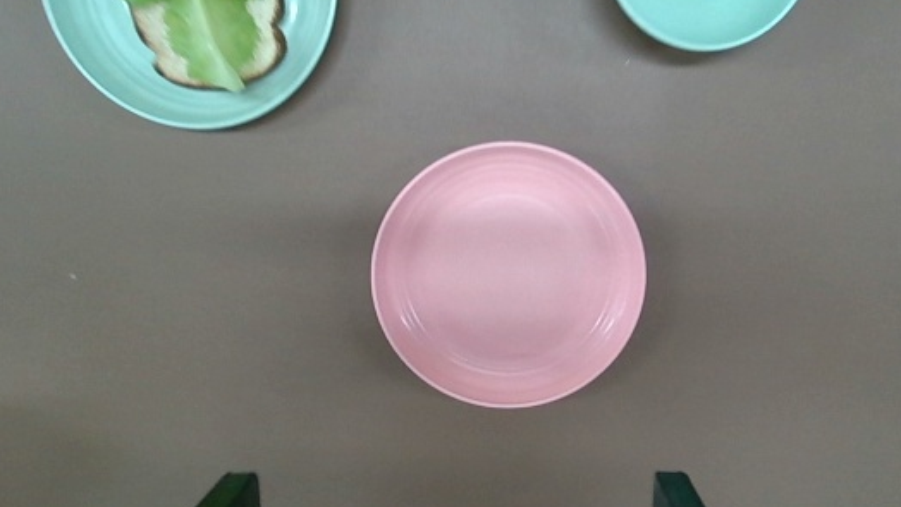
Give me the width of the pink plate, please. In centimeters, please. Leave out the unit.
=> 20.0
